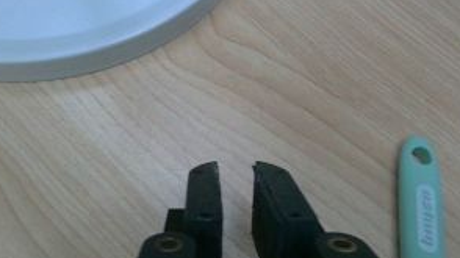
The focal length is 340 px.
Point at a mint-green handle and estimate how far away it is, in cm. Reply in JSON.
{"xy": [421, 216], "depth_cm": 12.1}
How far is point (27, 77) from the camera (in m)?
0.14
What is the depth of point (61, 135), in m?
0.13
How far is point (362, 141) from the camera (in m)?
0.14
